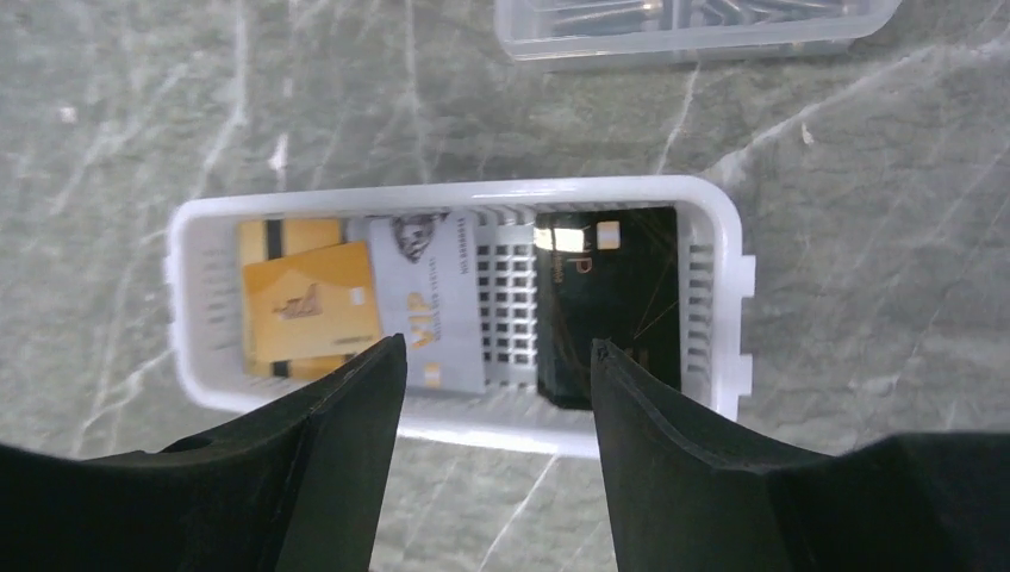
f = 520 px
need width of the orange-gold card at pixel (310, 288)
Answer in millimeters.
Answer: 54 mm
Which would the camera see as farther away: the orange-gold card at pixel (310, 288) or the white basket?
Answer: the orange-gold card
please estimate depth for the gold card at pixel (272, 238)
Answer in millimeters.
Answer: 273 mm
